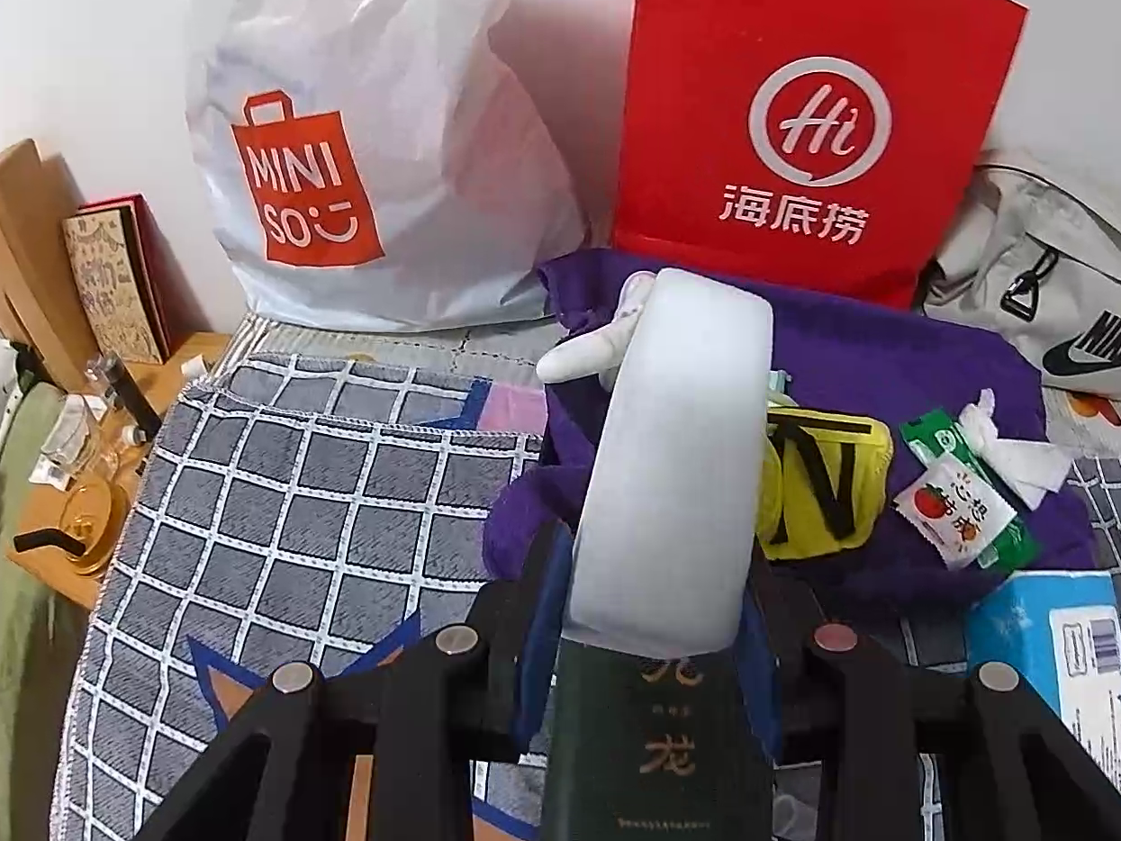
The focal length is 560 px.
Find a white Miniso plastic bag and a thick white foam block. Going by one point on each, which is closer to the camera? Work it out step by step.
White Miniso plastic bag: at (389, 181), depth ≈ 22.8 cm
Thick white foam block: at (669, 518), depth ≈ 9.7 cm
Compare the depths: 9.7 < 22.8
Closer: thick white foam block
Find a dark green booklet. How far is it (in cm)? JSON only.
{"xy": [659, 770], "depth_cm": 15.4}
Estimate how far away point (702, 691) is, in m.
0.174
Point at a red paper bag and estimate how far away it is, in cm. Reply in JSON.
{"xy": [814, 79], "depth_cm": 26.2}
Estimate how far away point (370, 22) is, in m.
0.174
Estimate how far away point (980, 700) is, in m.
0.061
